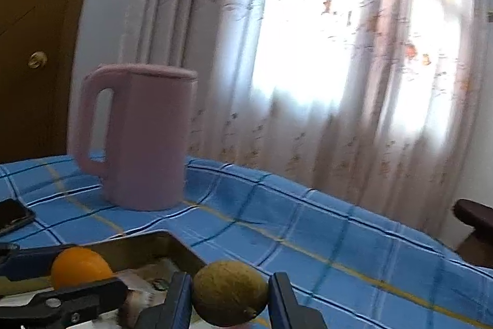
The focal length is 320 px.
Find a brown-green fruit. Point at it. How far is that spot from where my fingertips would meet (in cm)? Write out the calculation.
Where the fingertips would meet: at (229, 286), depth: about 12.9 cm
Brown-green fruit: at (228, 290), depth: about 11.1 cm
Forward = object depth - fingertip depth = 11.1 - 12.9 = -1.8 cm
Right of the fingertips: about -0.1 cm
Down from the fingertips: about -0.4 cm
Distance = sqrt(forward^2 + right^2 + down^2) = sqrt((-1.8)^2 + (-0.1)^2 + (-0.4)^2) = 1.8 cm
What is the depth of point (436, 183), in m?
1.887
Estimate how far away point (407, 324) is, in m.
0.309
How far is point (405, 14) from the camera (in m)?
1.245
